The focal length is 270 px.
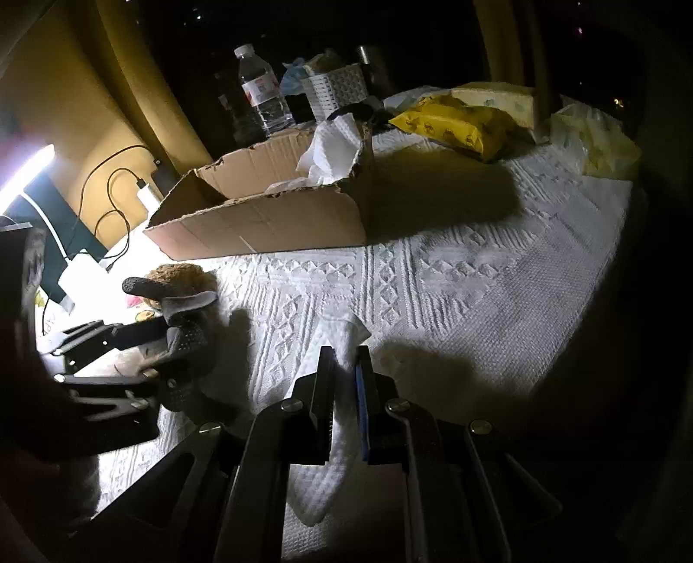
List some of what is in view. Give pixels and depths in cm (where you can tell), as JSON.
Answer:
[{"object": "box", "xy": [268, 216], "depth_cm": 20.0}, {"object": "water bottle", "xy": [264, 95]}, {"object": "white basket", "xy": [338, 88], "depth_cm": 39.8}, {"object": "grey sock", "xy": [186, 342]}, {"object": "white paper towel", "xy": [342, 433]}]

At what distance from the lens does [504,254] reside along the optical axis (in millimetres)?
172

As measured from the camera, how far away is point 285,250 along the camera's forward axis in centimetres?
24.0

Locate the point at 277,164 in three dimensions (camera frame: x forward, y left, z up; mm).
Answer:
(293, 79, 143)

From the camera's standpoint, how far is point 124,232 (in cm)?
42.0

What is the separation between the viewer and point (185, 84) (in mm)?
355

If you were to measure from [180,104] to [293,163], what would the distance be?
351 mm

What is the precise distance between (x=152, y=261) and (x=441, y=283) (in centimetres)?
38.3

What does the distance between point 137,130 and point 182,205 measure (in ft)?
0.764

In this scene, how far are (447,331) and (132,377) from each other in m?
0.180

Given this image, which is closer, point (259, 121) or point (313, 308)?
point (313, 308)

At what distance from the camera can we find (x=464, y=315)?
0.155 meters

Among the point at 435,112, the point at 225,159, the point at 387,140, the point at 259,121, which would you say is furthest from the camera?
the point at 259,121

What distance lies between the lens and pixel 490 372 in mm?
127

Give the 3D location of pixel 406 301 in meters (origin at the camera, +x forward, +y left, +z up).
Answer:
(0.174, -0.042, -0.012)

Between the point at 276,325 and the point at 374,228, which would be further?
the point at 374,228

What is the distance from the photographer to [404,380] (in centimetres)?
14.1

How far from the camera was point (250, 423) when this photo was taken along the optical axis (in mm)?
146
